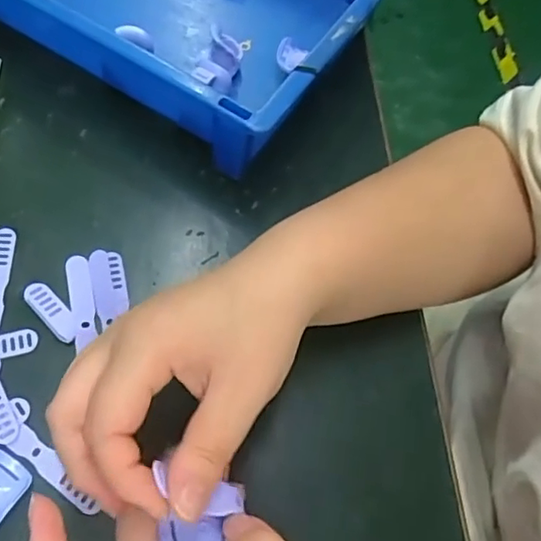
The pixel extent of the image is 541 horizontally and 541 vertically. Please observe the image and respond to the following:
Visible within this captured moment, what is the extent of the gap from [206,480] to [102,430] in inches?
1.75

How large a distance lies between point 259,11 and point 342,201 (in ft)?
0.753

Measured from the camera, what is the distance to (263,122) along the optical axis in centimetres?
33.8

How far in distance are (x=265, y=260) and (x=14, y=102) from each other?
10.45 inches

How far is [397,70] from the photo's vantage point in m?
1.461

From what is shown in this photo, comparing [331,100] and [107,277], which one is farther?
[331,100]

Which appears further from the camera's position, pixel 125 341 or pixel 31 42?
pixel 31 42

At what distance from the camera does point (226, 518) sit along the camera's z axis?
23.4 centimetres

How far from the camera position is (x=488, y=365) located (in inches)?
16.39

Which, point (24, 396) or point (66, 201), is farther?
point (66, 201)

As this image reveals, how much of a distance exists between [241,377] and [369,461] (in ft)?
0.445

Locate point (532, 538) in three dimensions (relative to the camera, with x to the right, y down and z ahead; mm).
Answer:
(117, 122, 291)

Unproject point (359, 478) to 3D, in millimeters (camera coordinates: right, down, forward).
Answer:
(46, 114, 333)

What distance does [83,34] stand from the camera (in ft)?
1.161

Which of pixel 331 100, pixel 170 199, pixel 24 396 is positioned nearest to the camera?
pixel 24 396

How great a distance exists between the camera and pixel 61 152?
0.394 meters

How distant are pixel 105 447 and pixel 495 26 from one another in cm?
175.0

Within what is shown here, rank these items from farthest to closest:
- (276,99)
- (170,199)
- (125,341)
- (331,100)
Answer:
1. (331,100)
2. (170,199)
3. (276,99)
4. (125,341)

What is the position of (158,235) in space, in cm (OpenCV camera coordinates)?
(-7.8, -2.4, 37.5)

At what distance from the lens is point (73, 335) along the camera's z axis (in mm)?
329

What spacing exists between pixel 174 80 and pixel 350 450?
0.244m

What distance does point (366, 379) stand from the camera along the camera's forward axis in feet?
1.150

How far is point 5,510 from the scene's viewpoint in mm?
281
